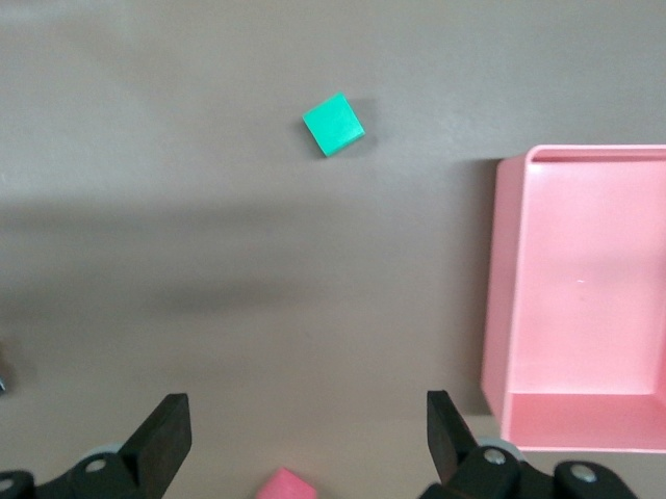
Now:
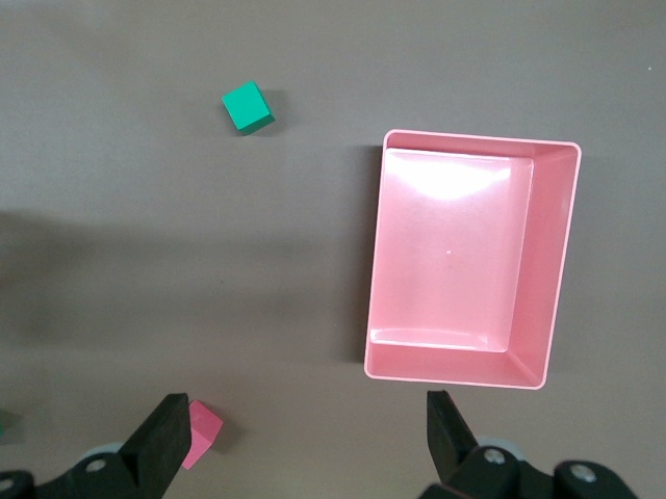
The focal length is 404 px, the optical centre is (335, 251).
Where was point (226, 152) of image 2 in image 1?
[304, 179]
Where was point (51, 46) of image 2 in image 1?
[82, 67]
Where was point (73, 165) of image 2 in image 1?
[119, 210]
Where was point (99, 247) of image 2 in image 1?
[158, 304]
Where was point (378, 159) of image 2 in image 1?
[493, 174]
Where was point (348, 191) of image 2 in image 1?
[456, 216]
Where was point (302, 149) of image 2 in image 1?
[398, 168]
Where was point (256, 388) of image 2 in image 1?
[353, 451]
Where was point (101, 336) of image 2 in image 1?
hidden
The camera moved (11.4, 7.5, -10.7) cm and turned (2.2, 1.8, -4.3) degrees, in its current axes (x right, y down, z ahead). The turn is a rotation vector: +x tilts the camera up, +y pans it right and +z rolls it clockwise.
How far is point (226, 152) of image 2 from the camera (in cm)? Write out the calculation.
Match in image 1: (304, 179)
Lens distortion: small
With the camera's turn undone = (304, 179) rotated by (-2.2, -1.8, 4.3) degrees = (296, 192)
Parallax in x = 296 − 226 = 70 px
Pixels from centre = 296 − 335 = -39 px
Depth = (focal length × move right − pixels from centre × move ahead) / parallax = (404 × 11.4 − (-39) × (-10.7)) / 70 = (4605.6 − 417.3) / 70 = 4188.3 / 70 = 59.8 cm
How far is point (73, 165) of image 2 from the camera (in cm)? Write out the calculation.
Match in image 1: (119, 210)
Lens distortion: small
With the camera's turn undone = (119, 210) rotated by (-2.2, -1.8, 4.3) degrees = (106, 208)
Parallax in y = 208 − 165 = 43 px
Pixels from centre = 208 − 251 = -43 px
Depth = (focal length × move down − pixels from centre × move ahead) / parallax = (404 × 7.5 − (-43) × (-10.7)) / 43 = (3030 − 460.1) / 43 = 2569.9 / 43 = 59.8 cm
